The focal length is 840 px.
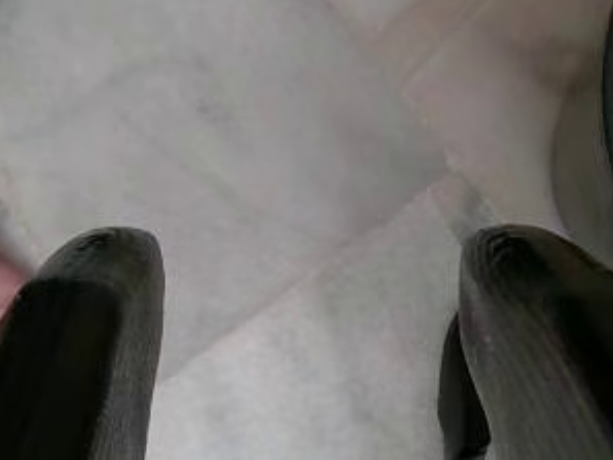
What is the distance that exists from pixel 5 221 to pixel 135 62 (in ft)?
0.576

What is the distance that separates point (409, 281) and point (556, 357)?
0.593 metres

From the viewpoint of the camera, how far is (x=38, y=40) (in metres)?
0.709

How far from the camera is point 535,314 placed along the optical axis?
8.0 cm

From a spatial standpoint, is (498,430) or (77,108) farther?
(77,108)

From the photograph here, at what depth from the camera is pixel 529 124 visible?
2.183 feet

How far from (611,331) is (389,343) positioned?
1.945 feet

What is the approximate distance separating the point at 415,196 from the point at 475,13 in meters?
0.156

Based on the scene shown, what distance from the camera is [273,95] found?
2.253 ft

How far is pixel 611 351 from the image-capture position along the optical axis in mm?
71

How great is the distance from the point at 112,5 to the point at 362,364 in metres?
0.367

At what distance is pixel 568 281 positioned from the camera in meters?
0.081

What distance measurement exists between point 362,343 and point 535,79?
9.78 inches

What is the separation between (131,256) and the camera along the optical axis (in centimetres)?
8.7

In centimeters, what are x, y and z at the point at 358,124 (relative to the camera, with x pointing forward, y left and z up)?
(67.9, -4.0, 8.6)

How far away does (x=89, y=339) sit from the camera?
0.070 m

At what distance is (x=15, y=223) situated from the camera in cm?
70.0

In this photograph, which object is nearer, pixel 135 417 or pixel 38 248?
pixel 135 417

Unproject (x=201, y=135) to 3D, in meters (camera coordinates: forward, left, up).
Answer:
(0.690, 0.089, 0.079)

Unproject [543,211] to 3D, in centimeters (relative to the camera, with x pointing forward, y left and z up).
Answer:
(66.1, -18.2, 1.5)
